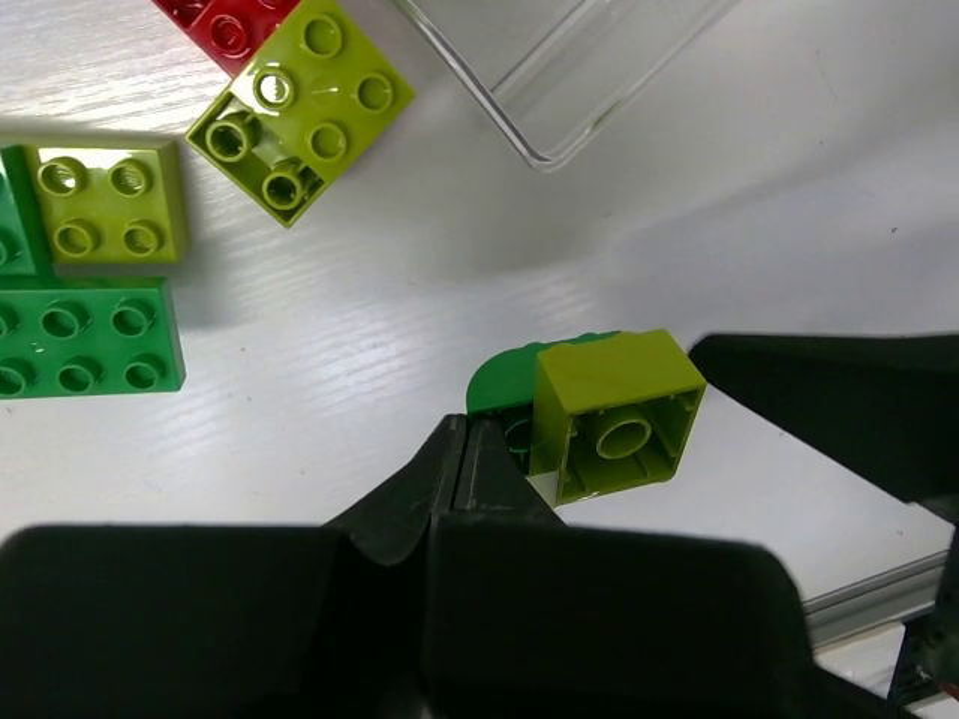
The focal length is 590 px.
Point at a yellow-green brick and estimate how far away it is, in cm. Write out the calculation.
Pixel: (318, 93)
Edge pixels: (238, 183), (367, 38)
Apparent span = sqrt((367 - 238)^2 + (183 - 38)^2) = 194 px
True span: about 4.6 cm
Depth = focal length * true span / apparent span = 590 * 4.6 / 194 = 14.0 cm
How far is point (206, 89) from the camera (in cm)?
16.5
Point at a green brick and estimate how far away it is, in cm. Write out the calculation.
Pixel: (75, 336)
Edge pixels: (92, 280), (92, 394)
Apparent span = 394 - 280 = 114 px
True span: about 3.0 cm
Depth = focal length * true span / apparent span = 590 * 3.0 / 114 = 15.5 cm
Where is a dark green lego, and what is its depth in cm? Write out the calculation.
Pixel: (24, 255)
Edge pixels: (25, 159), (25, 274)
Apparent span = 274 - 159 = 115 px
True span: about 2.9 cm
Depth = focal length * true span / apparent span = 590 * 2.9 / 115 = 14.9 cm
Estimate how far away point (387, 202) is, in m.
0.191
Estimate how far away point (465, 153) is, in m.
0.189
